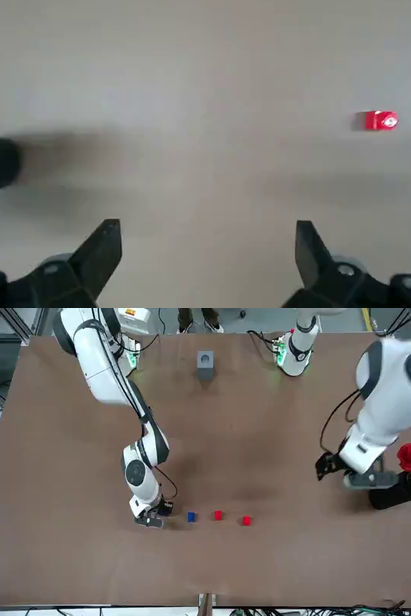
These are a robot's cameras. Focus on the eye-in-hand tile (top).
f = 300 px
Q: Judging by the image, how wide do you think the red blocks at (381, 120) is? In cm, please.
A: 3.2cm.
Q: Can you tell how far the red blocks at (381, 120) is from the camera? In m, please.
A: 0.493m.
